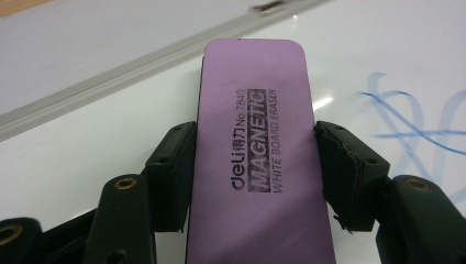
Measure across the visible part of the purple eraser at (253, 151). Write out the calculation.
Real size ≈ 4.4 cm
Opposite edges: (197, 151), (317, 151)
Apparent size = 317 - 197 = 120 px
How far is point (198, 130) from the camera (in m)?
0.089
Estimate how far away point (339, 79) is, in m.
0.143
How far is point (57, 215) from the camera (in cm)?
11.6
